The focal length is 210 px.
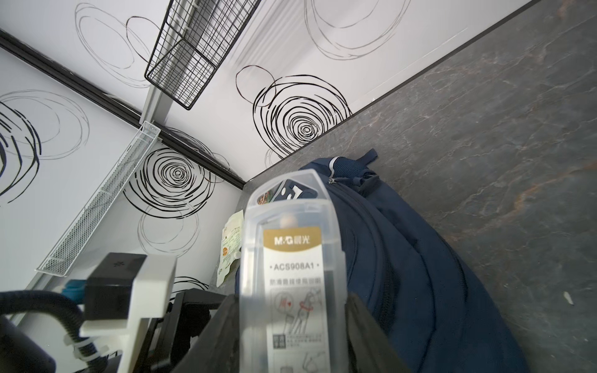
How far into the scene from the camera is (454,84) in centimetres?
35.2

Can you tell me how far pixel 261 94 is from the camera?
60.5 centimetres

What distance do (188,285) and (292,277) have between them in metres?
0.79

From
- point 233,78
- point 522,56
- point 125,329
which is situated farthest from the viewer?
point 233,78

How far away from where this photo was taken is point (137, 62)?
23.02 inches

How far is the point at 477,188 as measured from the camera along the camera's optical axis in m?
0.26

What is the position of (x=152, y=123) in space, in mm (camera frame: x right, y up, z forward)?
(-496, 203, 737)

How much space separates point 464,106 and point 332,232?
0.37m

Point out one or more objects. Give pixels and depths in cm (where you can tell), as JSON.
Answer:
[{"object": "labelled case", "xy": [290, 251], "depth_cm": 8.1}, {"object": "bag", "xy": [419, 274]}]

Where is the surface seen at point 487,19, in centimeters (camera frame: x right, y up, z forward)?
(34.5, 27.4, 36.7)

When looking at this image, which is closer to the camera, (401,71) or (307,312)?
(307,312)

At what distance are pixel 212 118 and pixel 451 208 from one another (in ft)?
2.31

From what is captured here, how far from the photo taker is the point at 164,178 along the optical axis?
0.77 metres

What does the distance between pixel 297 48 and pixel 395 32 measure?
20.7cm

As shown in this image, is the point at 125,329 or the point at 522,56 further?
the point at 522,56

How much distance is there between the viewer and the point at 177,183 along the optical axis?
0.79 meters

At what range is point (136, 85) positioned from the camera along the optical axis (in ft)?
2.14

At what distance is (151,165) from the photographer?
752 millimetres
